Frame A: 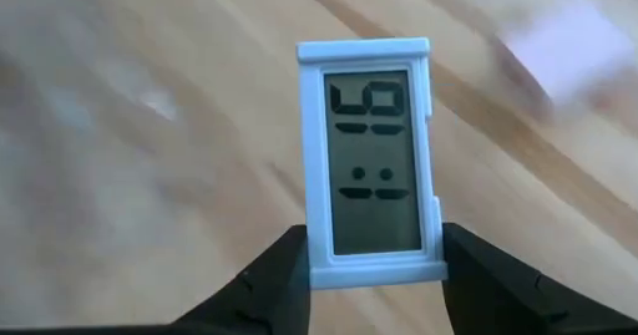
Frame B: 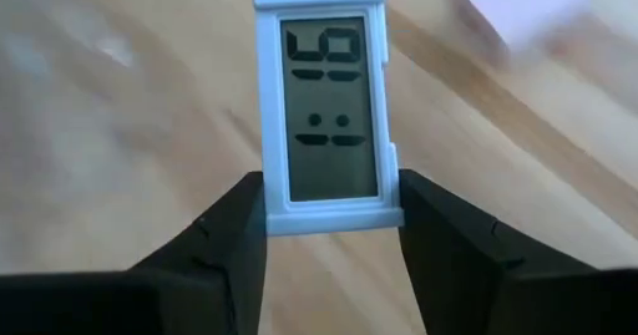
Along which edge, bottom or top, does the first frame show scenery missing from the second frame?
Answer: top
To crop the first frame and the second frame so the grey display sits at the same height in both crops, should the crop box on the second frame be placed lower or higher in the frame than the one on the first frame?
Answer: higher
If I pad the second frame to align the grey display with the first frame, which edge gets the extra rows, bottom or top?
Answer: top
